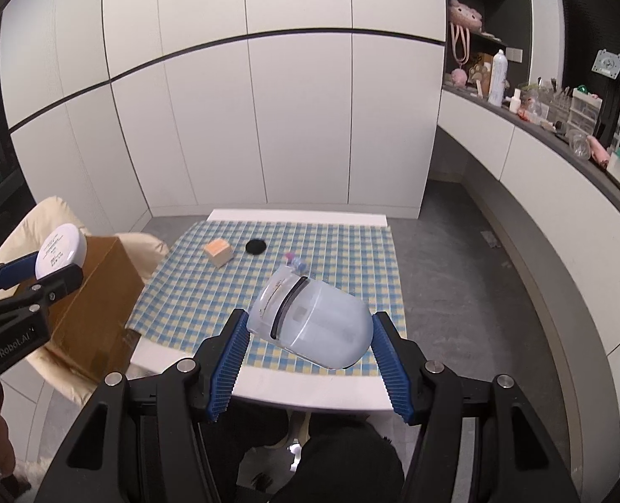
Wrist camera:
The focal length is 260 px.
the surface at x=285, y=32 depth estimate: 86.9 centimeters
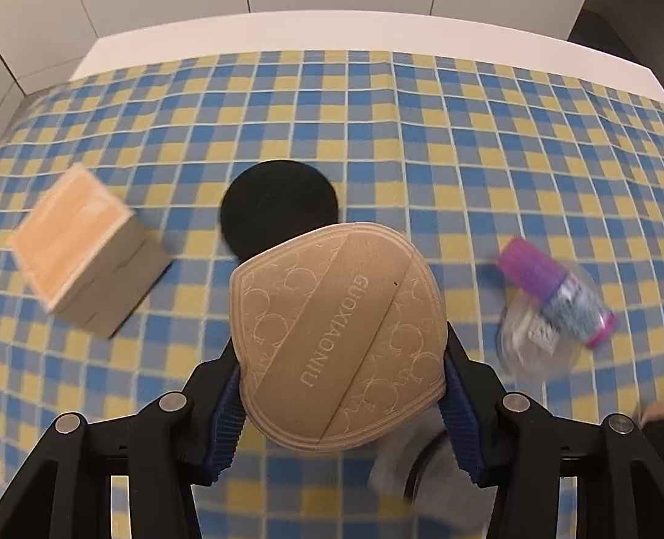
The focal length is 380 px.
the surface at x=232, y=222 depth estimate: 17.3 centimeters
